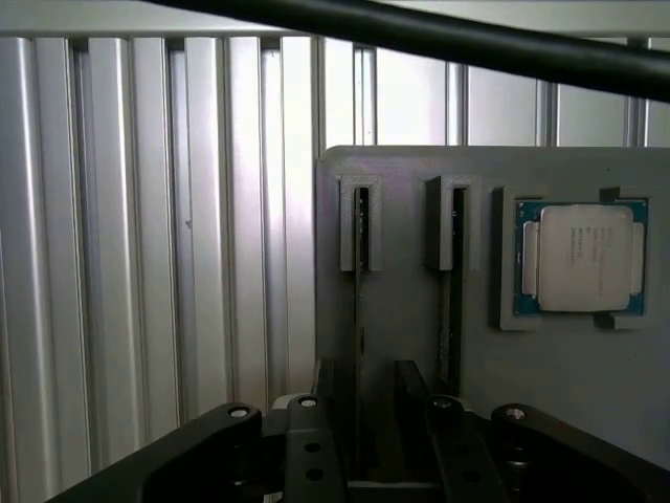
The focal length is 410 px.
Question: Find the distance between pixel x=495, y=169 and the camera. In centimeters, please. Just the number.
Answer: 17.3

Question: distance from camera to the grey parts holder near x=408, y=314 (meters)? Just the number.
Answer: 0.175

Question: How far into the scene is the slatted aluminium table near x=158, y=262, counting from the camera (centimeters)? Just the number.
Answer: 18.1

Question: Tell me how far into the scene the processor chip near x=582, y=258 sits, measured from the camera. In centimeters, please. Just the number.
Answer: 16.1

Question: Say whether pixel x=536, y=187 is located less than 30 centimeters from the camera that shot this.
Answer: Yes.

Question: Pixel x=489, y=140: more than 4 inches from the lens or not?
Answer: Yes.

